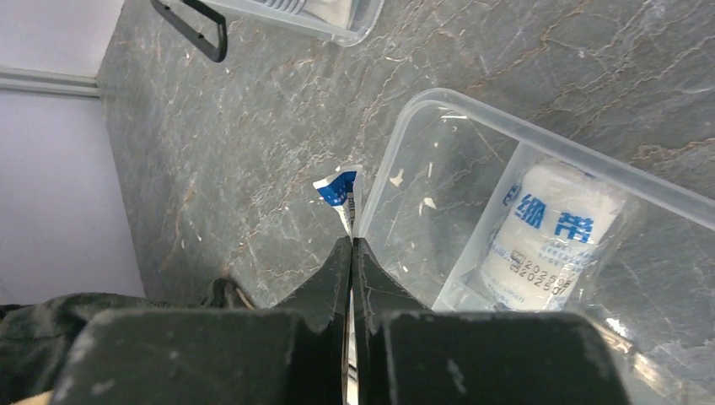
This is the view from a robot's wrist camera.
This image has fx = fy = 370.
What is the depth value of the spot at (559, 315) in cm? Answer in JSON. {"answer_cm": 3.4}
Say the depth of the spot at (143, 61). (in cm) Answer in JSON. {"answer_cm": 43.7}
Do you think the spot at (158, 24) or the spot at (298, 110) is closer to the camera? Answer in JSON. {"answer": "spot at (298, 110)"}
If I'm looking through this camera, how far away is the spot at (111, 62) in cm? Answer in JSON. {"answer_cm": 51.7}
What's the depth to the spot at (665, 139) in cm? Answer in JSON. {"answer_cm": 12.6}
